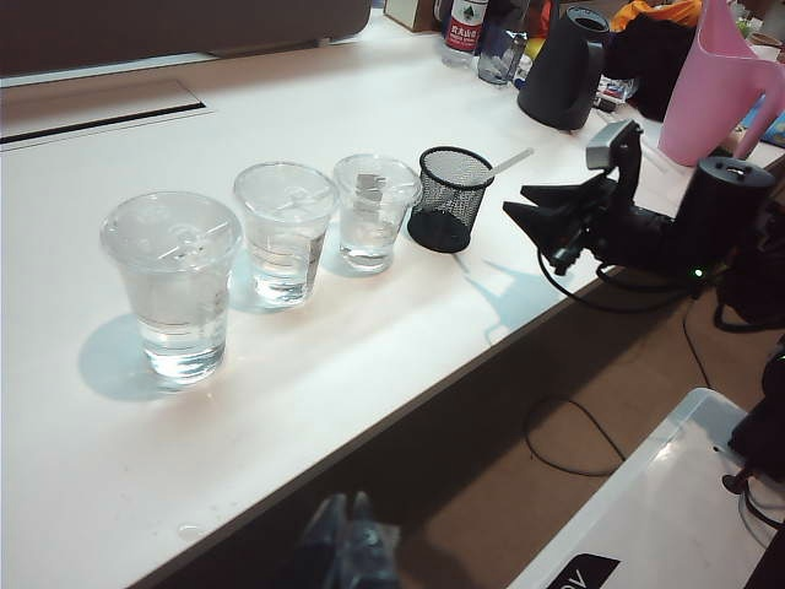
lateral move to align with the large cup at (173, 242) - Left 0.160 m.
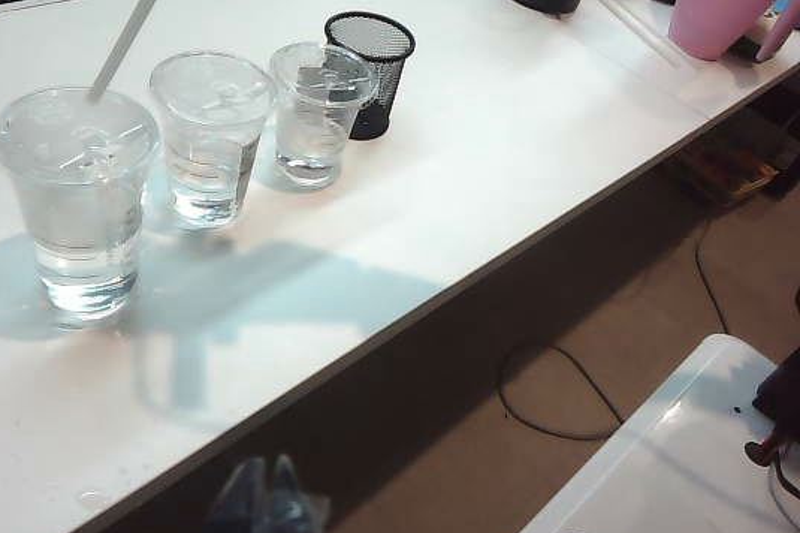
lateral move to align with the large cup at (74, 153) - Left 0.149 m.
